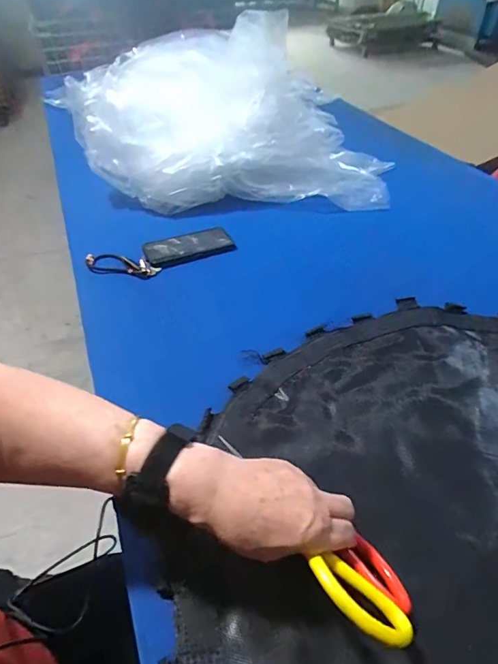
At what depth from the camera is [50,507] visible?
3.769ft

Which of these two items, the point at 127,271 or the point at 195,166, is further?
the point at 195,166

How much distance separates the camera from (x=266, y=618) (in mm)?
350

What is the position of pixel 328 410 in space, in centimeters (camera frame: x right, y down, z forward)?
(10.1, 10.1, 52.0)

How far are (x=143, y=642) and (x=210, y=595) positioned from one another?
63mm

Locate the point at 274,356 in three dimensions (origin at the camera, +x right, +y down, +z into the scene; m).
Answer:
(0.035, 0.034, 0.567)

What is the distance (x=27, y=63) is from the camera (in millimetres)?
2195

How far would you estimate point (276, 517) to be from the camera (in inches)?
12.21

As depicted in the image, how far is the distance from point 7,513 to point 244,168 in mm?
1109

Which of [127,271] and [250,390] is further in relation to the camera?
[127,271]

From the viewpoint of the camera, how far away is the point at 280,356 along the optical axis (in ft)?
1.858

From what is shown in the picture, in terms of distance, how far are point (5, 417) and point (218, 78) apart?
83.5 cm

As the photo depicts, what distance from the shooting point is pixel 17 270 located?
2.023 metres

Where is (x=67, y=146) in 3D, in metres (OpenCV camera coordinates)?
(-0.483, -0.493, 1.072)

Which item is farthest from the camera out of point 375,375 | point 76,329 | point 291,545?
point 76,329

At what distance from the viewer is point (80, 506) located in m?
1.172

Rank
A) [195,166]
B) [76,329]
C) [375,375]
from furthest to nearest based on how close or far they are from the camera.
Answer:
[76,329] → [195,166] → [375,375]

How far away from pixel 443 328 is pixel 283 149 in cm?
55.1

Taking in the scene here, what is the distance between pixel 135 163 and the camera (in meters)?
0.831

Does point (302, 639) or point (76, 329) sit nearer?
point (302, 639)

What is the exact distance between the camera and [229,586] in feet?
1.192

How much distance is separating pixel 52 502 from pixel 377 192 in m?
1.199

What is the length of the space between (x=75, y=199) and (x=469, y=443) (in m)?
1.033
